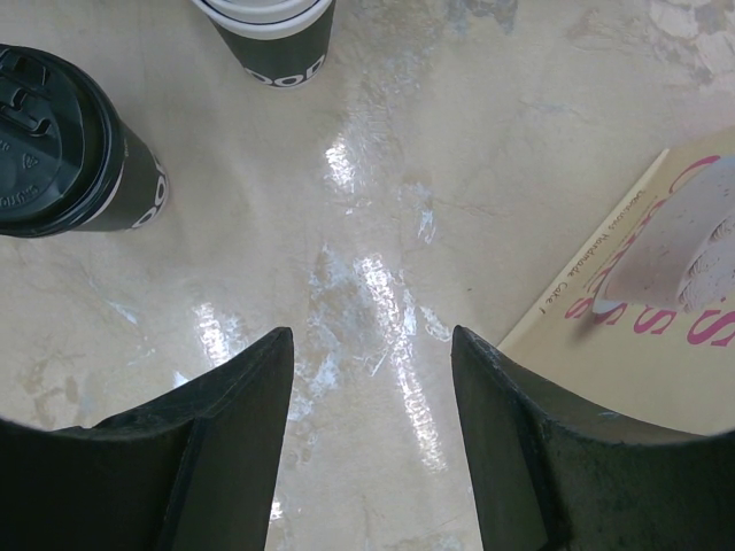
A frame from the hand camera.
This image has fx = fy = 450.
Please estimate how far the cup at pixel (77,171) lies ahead of the gripper tips along its pointing axis.
Answer:
0.085 m
need to line the fingers up with the cup at pixel (77,171), which way, left or right?
Answer:
left
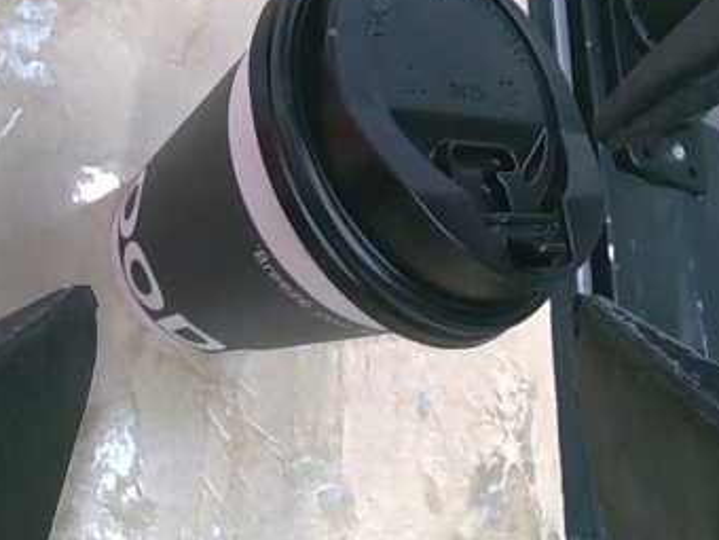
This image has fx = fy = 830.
Please estimate how far the lid lies ahead of the gripper tips along its pointing axis.
Answer:
0.029 m
need to line the fingers up with the lid, which way, left or right?
Answer:
right
